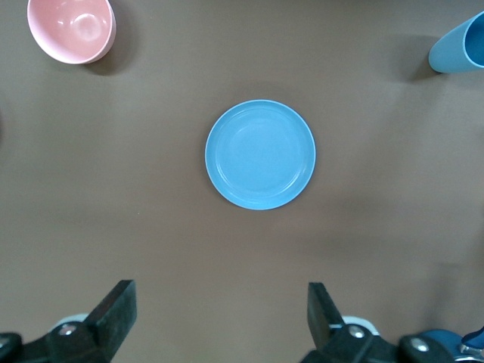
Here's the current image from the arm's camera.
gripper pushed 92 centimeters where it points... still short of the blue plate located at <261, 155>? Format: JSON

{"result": false}

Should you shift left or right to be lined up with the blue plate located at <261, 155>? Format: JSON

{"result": "right"}

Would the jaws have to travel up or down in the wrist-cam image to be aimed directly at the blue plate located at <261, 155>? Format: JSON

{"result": "up"}

